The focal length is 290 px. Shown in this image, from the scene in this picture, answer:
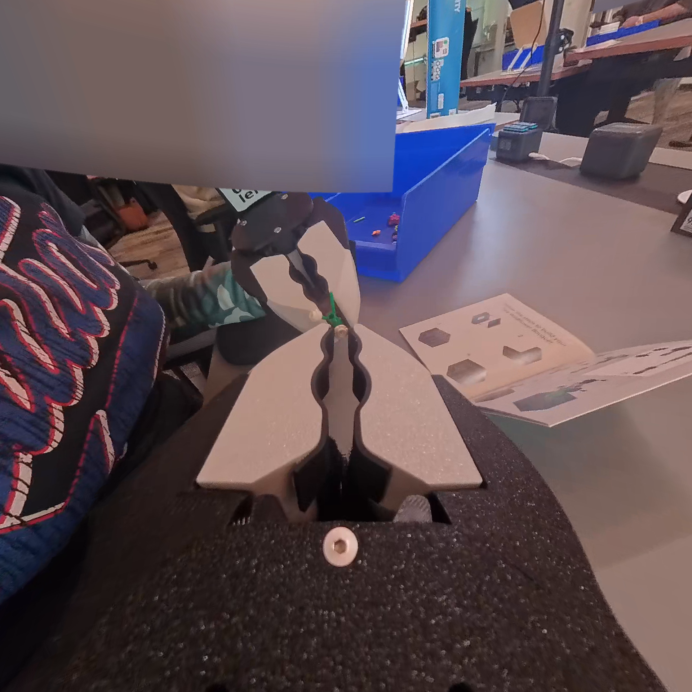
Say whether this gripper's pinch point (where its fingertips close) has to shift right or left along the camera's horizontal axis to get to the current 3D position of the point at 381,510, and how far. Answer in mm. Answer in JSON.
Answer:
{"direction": "right", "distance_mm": 23}

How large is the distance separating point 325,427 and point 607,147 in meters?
0.614

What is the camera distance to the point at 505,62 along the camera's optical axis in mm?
2346

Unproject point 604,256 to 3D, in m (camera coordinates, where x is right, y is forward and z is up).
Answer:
(0.278, 0.312, 0.096)

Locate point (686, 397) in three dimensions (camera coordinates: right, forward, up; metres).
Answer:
(0.223, 0.190, -0.034)

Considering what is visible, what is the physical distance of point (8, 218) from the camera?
0.548ft

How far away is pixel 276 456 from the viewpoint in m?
0.069

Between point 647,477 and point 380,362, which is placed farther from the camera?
point 647,477

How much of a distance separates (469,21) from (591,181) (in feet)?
15.055

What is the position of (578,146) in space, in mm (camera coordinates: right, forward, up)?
(461, 577, 397)

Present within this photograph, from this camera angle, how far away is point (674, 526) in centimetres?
14.6

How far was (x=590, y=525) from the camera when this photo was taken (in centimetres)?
15.2

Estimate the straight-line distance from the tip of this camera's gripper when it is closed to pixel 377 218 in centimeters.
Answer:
42.4

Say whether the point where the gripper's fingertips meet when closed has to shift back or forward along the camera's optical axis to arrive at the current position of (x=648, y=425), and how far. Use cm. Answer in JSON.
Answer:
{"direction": "forward", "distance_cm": 3.7}

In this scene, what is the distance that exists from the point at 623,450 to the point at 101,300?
34.5 cm

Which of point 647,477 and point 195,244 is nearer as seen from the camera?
point 647,477

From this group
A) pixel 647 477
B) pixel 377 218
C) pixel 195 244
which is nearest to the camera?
pixel 647 477

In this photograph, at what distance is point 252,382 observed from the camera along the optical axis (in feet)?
0.301

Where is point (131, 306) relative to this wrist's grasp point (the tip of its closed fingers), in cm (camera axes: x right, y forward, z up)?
(-15.8, 7.1, 2.1)

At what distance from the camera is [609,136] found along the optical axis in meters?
0.422

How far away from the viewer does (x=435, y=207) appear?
34.8 cm

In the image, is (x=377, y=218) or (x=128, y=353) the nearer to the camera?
(x=128, y=353)

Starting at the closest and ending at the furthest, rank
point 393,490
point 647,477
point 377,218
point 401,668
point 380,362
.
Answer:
1. point 401,668
2. point 393,490
3. point 380,362
4. point 647,477
5. point 377,218

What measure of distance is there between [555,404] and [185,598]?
0.152 meters

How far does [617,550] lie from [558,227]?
1.218ft

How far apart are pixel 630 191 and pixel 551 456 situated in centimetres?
44.8

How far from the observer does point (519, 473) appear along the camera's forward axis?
67 mm
